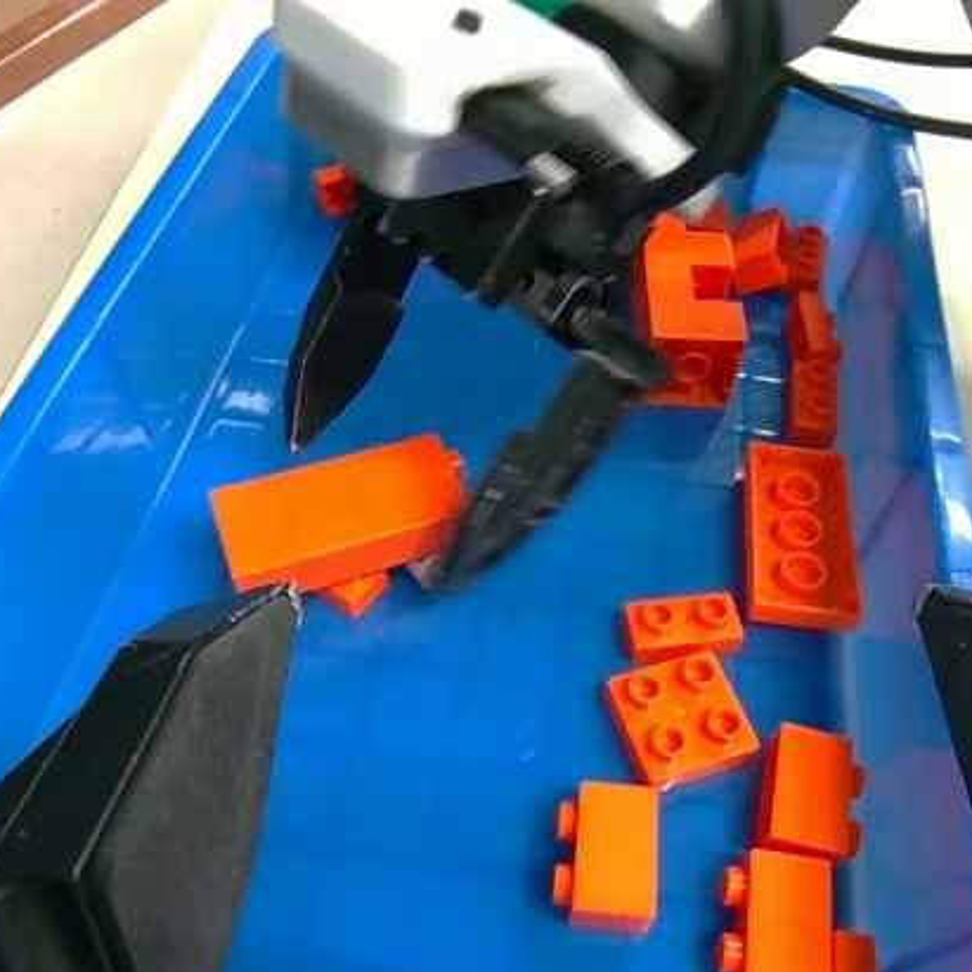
<question>depth of the adjacent orange brick located at (611, 880)
In inches, please. A rough figure will do.</question>
<answer>That's 8 inches.</answer>
